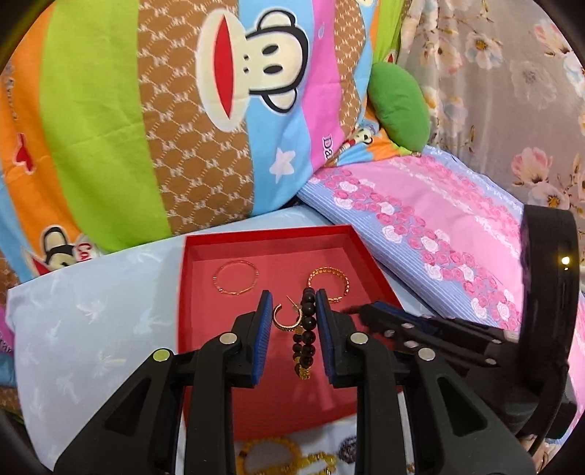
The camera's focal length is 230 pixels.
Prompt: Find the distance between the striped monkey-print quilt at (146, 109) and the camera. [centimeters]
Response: That's 19.8 centimeters.

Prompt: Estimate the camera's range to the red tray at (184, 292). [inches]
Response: 8.9 inches.

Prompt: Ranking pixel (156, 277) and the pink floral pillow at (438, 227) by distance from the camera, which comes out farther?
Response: The farther one is the pink floral pillow at (438, 227).

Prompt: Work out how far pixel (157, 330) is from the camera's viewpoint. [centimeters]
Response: Approximately 21.6 centimeters.

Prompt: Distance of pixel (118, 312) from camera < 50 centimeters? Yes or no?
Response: Yes.

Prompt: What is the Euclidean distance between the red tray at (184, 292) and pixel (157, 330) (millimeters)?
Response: Estimated: 64 millimeters.

